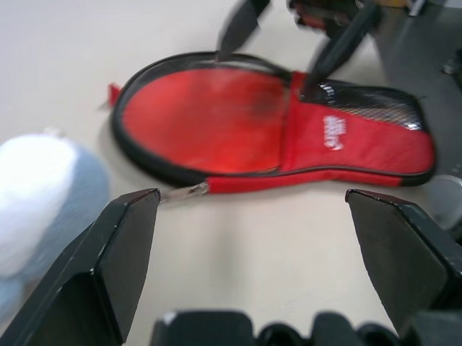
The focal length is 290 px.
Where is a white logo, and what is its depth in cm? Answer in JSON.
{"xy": [334, 124], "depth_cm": 23.2}
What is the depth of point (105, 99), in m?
0.273
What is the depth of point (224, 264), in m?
0.178
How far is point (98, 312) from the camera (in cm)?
6.2
